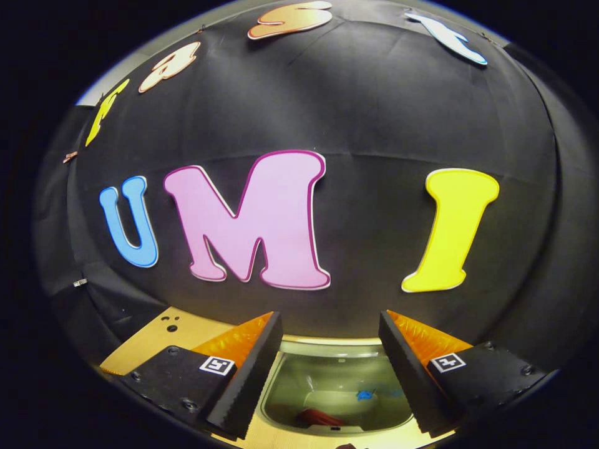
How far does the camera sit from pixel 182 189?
1.211 feet

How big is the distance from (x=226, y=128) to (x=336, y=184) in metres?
0.229

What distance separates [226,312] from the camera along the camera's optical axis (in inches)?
21.67

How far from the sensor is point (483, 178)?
23.3 centimetres

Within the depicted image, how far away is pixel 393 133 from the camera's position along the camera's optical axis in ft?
0.847

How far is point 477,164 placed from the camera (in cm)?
23.2

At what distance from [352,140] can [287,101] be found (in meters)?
0.133

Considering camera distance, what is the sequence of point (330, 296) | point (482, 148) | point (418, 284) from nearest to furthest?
point (482, 148), point (418, 284), point (330, 296)

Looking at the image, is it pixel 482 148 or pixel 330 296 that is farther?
pixel 330 296

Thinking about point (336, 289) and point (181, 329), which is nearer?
point (336, 289)

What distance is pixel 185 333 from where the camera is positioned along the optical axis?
572 millimetres

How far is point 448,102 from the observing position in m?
0.208

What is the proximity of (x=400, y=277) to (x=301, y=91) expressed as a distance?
430mm

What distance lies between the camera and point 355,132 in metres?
0.272

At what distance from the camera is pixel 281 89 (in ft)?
0.882

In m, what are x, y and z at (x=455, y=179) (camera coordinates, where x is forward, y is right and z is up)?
(0.252, 0.251, 0.088)

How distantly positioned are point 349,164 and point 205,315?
714mm

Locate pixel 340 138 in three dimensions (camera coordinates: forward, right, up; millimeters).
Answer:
(281, 59, 152)

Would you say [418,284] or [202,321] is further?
[202,321]

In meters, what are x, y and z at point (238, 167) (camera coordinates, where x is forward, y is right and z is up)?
(0.332, -0.110, 0.113)

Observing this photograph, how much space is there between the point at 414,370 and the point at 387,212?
0.932 ft

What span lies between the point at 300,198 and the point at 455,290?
41.2cm

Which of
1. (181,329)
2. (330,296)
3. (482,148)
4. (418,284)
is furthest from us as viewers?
(181,329)
